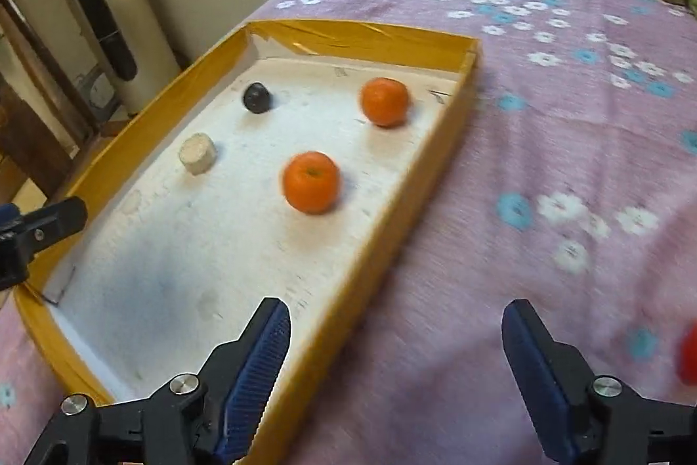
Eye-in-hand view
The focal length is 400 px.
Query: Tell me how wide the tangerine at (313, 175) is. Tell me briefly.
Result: The real-world width of the tangerine at (313, 175) is close to 0.035 m.
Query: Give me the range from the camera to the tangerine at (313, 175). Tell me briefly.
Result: The camera is separated from the tangerine at (313, 175) by 0.227 m.
